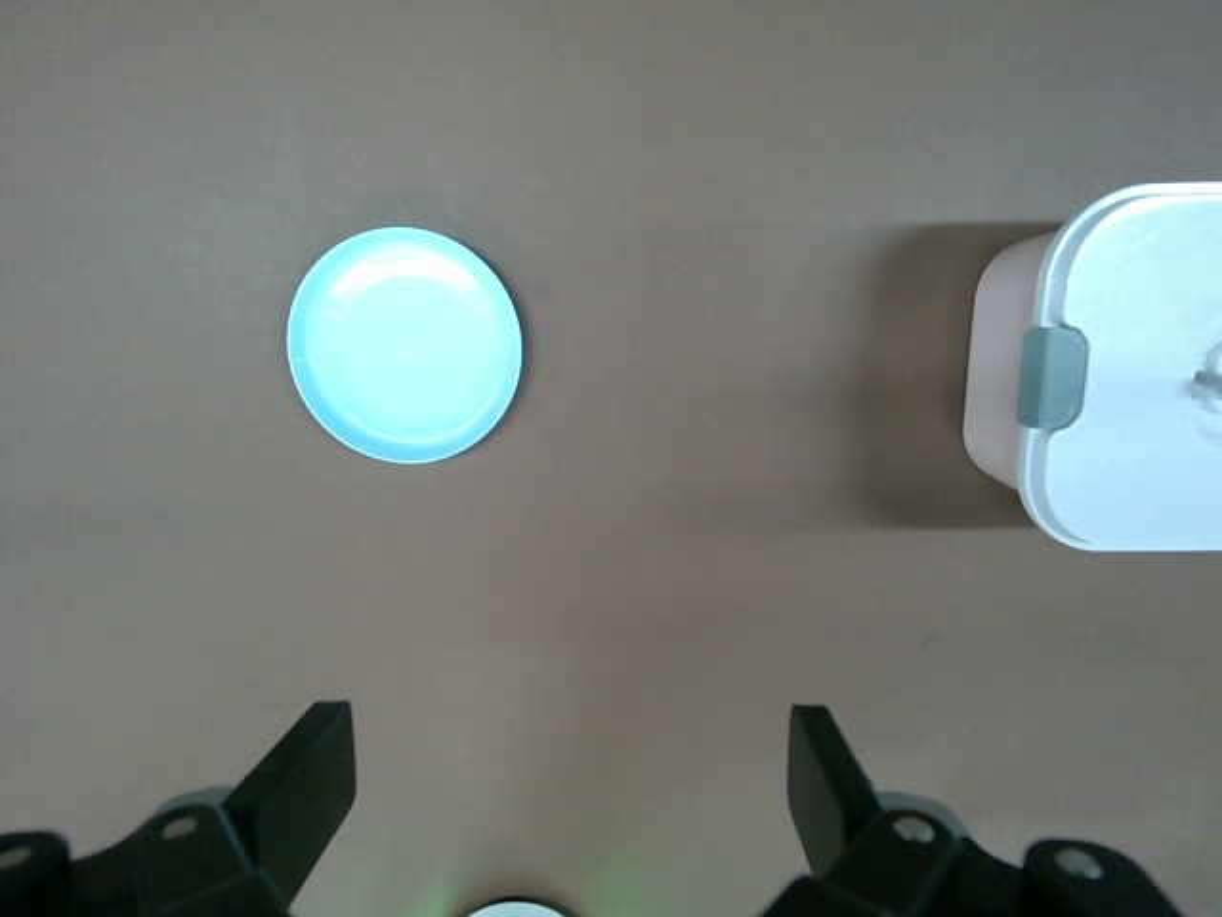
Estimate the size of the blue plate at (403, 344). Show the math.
True size ≈ 18.7 cm
Edges: (287, 345), (524, 345)
Apparent size = 524 − 287 = 237 px
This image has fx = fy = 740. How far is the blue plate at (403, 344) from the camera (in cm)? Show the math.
Depth = focal length × true size ÷ apparent size = 740 × 18.7 ÷ 237 = 58.4 cm
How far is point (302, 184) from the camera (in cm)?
57.1
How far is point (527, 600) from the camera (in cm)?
65.2
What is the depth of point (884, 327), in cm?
61.0
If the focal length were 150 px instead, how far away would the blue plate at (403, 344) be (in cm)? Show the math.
Depth = focal length × true size ÷ apparent size = 150 × 18.7 ÷ 237 = 11.8 cm
